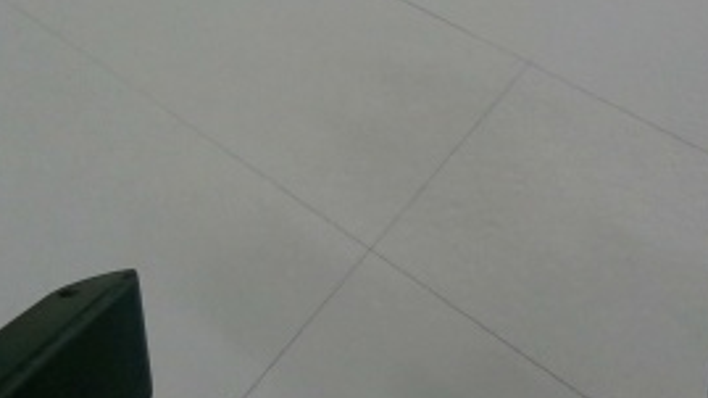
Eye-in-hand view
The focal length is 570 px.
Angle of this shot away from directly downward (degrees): 30
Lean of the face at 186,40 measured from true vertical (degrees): 90
